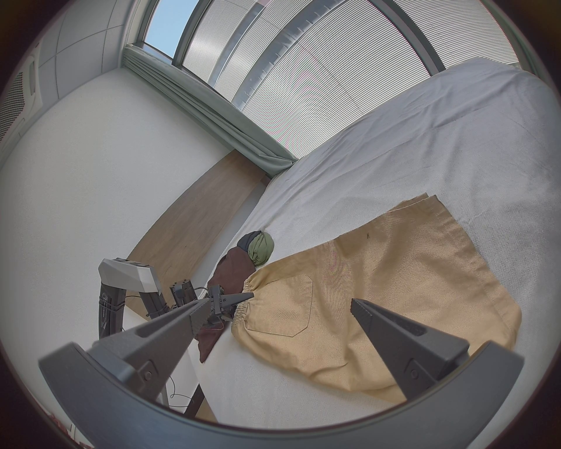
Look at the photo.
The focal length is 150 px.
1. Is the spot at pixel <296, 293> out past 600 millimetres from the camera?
No.
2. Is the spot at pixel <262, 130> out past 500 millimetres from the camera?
Yes.
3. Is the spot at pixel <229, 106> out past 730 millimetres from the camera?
Yes.
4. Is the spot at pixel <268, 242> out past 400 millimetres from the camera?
Yes.
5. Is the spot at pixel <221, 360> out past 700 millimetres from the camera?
No.
